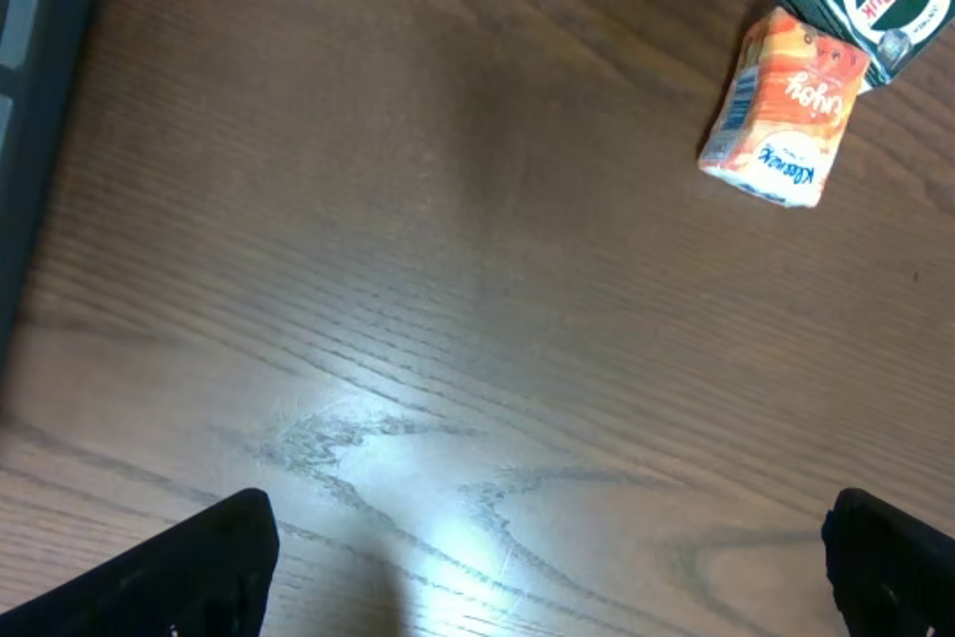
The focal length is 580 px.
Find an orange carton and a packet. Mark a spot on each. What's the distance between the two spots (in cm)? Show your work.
Orange carton: at (771, 149), depth ≈ 25.1 cm
Packet: at (892, 27), depth ≈ 25.4 cm
Gap in the image plane ≈ 7.9 cm
Depth gap = 25.4 - 25.1 = 0.3 cm
Total distance = sqrt(gap in the image plane^2 + depth gap^2) = sqrt(7.9^2 + 0.3^2) = 7.9 cm
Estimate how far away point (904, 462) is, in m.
0.324
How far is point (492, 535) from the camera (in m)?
0.292
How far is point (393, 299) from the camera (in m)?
0.268
